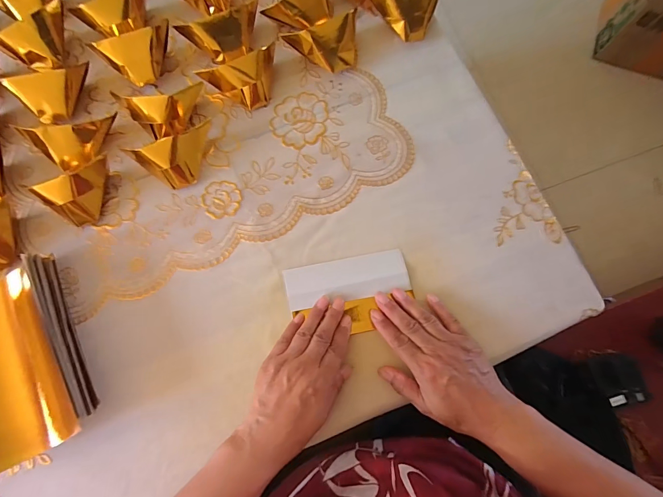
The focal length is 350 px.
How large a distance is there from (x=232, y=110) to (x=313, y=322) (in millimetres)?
282

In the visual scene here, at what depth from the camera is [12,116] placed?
422 mm

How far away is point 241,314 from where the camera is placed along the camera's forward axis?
1.273 feet

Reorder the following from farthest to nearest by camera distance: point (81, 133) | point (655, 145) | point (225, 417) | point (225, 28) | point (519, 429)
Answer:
point (655, 145) → point (225, 28) → point (81, 133) → point (225, 417) → point (519, 429)

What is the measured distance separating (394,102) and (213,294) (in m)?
0.325

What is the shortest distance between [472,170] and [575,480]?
1.042ft

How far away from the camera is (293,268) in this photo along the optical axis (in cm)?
40.0

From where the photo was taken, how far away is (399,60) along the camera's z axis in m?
0.462

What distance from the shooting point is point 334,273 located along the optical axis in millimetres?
398

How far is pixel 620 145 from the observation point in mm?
1131

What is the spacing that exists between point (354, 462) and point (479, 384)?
0.143 m

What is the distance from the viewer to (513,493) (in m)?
0.340

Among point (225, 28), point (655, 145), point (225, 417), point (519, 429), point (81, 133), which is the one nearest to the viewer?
point (519, 429)

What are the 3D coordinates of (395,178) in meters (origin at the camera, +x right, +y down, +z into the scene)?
(0.076, -0.084, 0.424)

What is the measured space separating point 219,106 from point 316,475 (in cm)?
43.9

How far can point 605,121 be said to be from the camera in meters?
1.143

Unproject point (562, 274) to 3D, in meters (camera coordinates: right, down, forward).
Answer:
(0.260, 0.030, 0.401)

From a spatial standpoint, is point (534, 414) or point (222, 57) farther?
point (222, 57)

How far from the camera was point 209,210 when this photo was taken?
409 millimetres

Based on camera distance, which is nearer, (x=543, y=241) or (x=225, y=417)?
(x=225, y=417)

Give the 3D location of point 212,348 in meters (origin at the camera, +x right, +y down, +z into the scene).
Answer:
(-0.130, 0.109, 0.381)

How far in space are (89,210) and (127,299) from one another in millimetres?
110

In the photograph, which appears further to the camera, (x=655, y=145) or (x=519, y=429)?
(x=655, y=145)
